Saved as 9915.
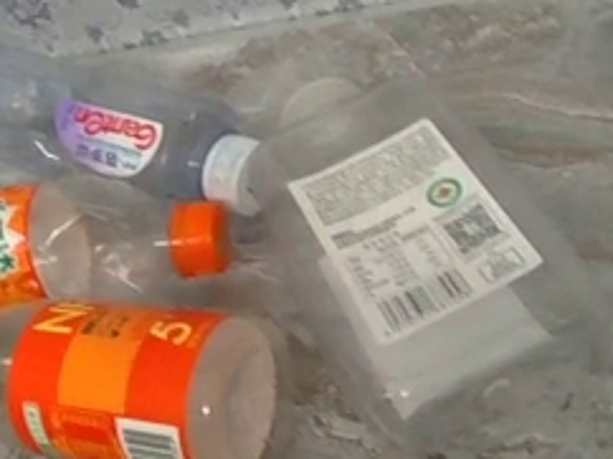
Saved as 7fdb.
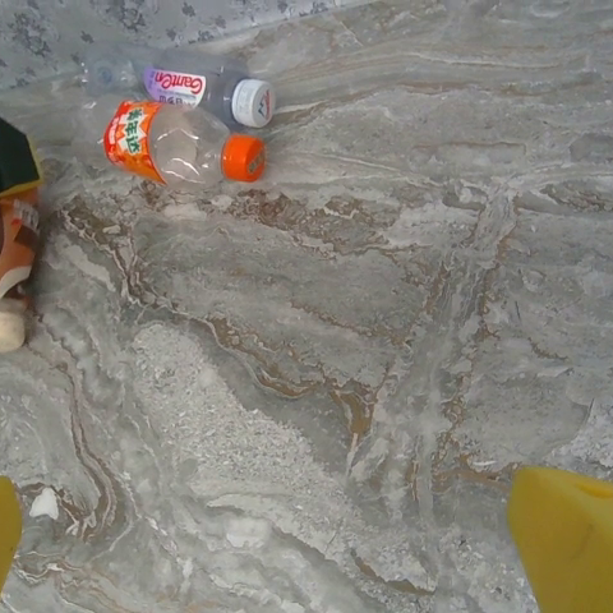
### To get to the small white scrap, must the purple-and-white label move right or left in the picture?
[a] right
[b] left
b

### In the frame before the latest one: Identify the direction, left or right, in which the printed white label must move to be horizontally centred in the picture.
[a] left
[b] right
a

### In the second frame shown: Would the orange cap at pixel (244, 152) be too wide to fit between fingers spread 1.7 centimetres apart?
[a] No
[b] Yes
b

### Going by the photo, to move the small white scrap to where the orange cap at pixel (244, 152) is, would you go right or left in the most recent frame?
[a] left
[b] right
b

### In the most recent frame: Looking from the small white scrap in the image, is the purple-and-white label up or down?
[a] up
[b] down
a

